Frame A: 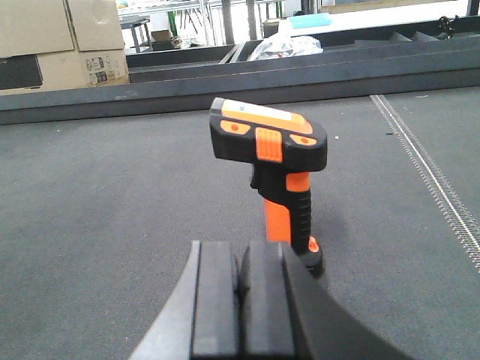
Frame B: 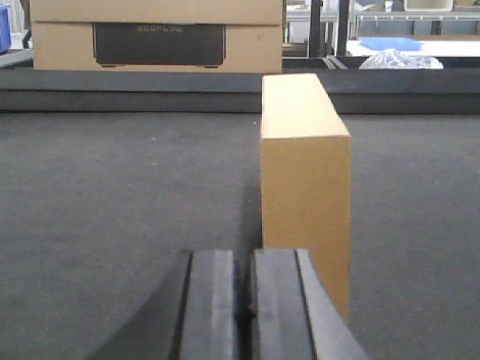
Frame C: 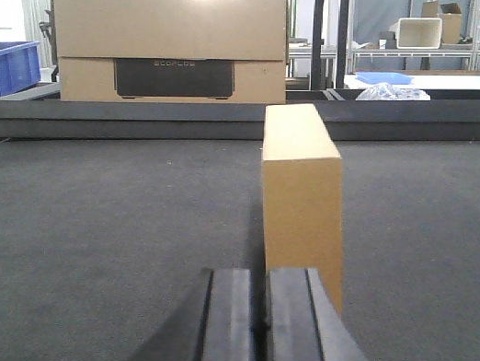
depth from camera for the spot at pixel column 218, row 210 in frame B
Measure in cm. 55.2 cm.
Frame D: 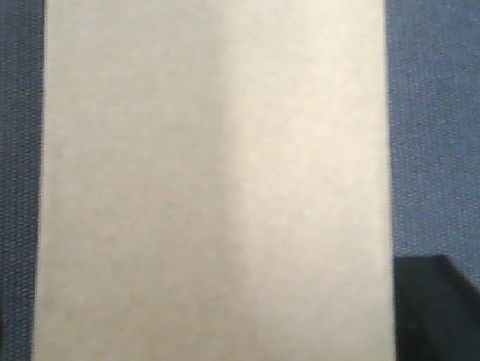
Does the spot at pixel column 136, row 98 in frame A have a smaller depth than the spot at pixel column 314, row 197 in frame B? Nope.
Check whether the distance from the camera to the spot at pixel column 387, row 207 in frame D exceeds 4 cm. Yep.
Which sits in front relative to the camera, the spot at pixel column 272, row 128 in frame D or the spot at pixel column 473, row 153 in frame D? The spot at pixel column 272, row 128 in frame D.
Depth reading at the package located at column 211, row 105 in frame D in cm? 8.3 cm.
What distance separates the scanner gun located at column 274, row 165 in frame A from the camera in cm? 30.1 cm.
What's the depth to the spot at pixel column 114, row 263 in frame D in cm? 8.0 cm.
